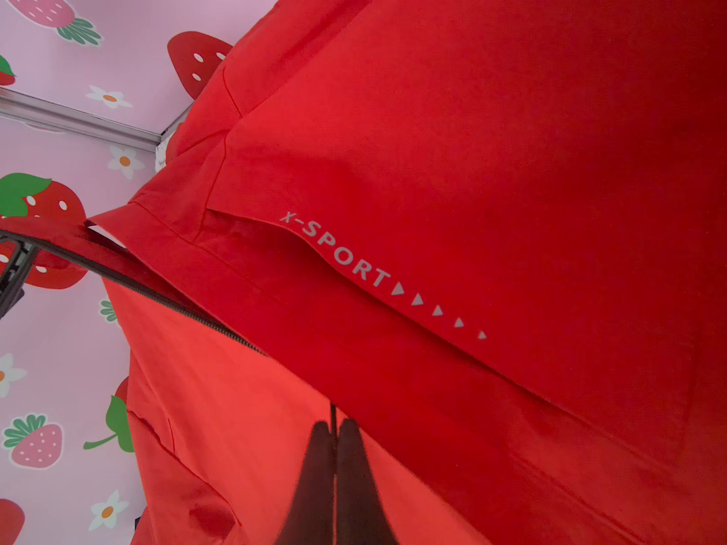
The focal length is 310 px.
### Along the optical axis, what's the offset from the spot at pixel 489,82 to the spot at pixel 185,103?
13.8 inches

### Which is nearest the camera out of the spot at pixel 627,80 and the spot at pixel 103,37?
the spot at pixel 627,80

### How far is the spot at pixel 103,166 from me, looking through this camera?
21.4 inches

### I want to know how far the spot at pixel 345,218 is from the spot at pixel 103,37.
17.4 inches

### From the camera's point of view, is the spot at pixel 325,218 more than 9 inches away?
no

